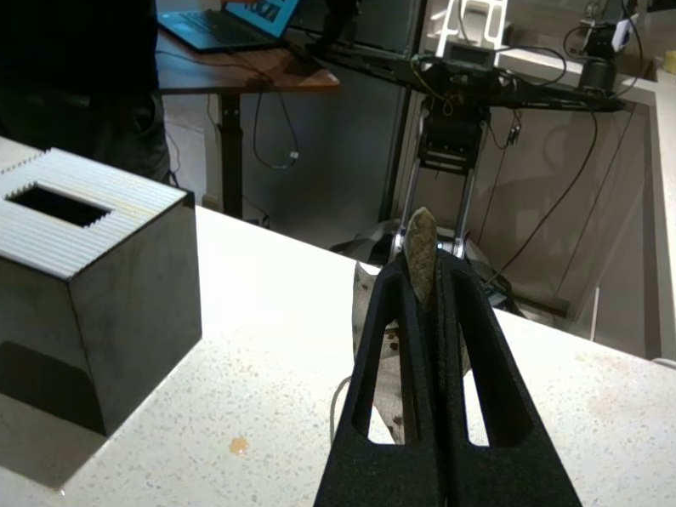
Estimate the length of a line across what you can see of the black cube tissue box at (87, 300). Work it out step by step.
True size ≈ 20.9 cm
Endpoints: (20, 163), (140, 405)
Size in the image = √((140 − 20)² + (405 − 163)²) = 270 px
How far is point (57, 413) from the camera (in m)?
0.425
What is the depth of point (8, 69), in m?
0.858
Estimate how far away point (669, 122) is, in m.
1.199
